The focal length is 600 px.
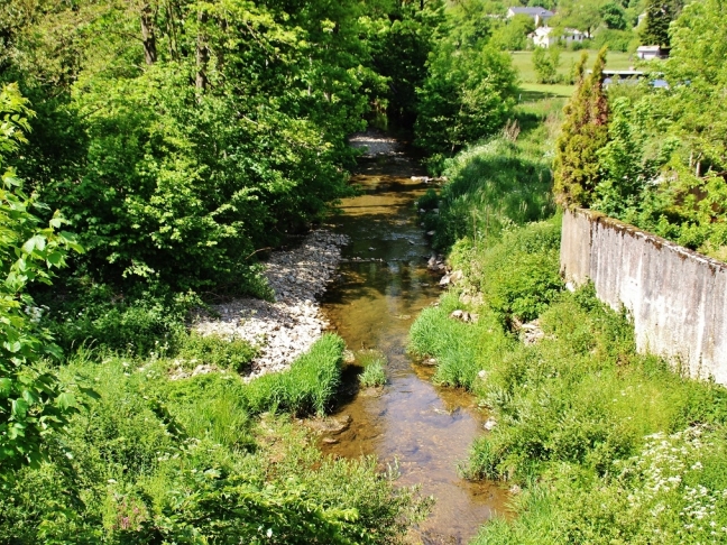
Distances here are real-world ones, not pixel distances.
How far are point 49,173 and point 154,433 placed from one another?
625cm

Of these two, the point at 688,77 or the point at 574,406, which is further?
the point at 688,77

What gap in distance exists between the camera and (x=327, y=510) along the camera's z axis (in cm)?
501

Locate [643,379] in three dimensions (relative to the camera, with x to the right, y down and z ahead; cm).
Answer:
(404, 155, 858)

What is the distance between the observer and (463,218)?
682 inches

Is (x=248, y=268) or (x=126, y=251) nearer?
(x=126, y=251)

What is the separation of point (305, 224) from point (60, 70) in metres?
8.03

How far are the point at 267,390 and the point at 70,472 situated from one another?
5.67m

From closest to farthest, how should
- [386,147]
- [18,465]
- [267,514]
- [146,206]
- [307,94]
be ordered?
[18,465] → [267,514] → [146,206] → [307,94] → [386,147]

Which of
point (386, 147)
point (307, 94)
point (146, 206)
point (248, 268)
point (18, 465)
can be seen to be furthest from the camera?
point (386, 147)

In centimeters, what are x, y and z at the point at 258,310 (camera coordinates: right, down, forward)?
(-224, 80, 1285)

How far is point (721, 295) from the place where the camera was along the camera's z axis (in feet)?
25.0

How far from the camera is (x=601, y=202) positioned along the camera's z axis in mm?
11617

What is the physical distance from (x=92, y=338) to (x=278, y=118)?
699 centimetres

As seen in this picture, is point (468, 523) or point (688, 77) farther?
point (688, 77)

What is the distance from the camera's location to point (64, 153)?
37.9 feet

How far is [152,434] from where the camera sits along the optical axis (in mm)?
7675

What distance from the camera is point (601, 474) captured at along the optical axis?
7.18m

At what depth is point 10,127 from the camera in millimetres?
3980

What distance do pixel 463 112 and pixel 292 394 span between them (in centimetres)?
2132

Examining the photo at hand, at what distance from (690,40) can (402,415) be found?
518 inches

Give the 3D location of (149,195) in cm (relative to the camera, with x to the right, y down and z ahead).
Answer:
(-419, -151, 1185)

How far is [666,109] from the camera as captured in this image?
614 inches
